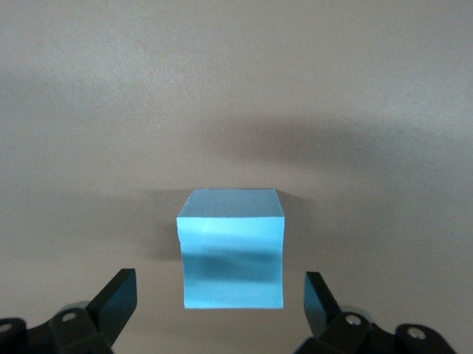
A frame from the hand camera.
How far off is the blue block located at (230, 228) from the fingertips in each gripper direction, in inches? Use signs: + is right and up and forward.
Answer:
0.2, 1.5, -0.5
